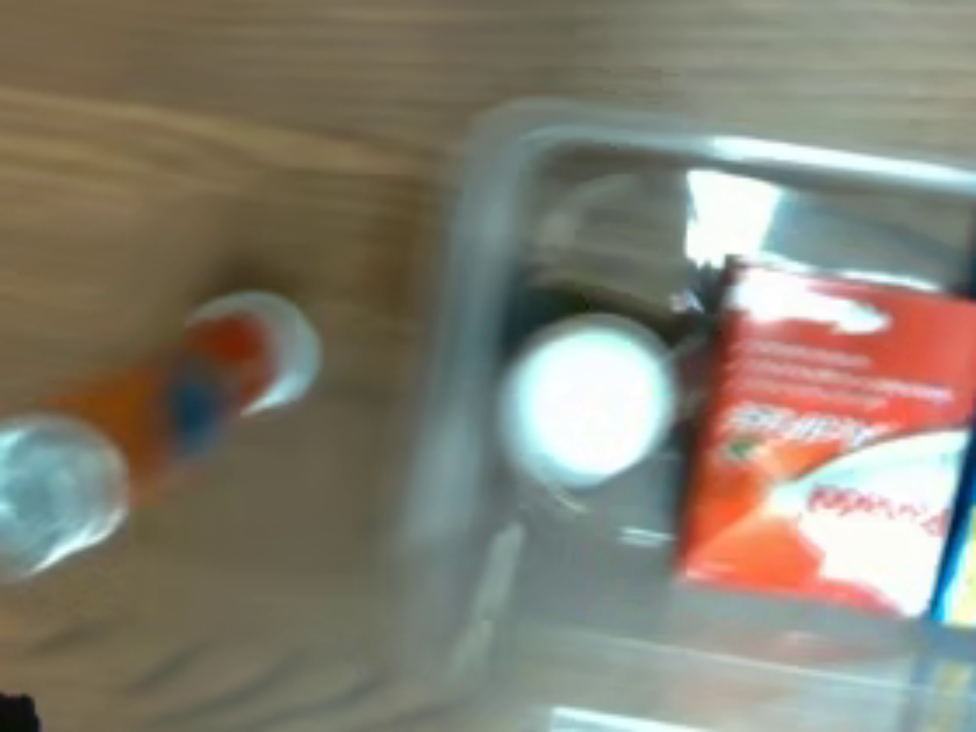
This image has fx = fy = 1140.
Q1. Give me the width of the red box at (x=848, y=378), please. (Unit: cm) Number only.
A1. 6.9

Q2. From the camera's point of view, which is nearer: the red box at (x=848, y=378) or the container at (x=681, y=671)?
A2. red box

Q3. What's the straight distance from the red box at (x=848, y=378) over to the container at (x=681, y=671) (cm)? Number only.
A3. 11.4

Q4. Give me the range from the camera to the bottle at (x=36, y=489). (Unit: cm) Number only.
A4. 20.3

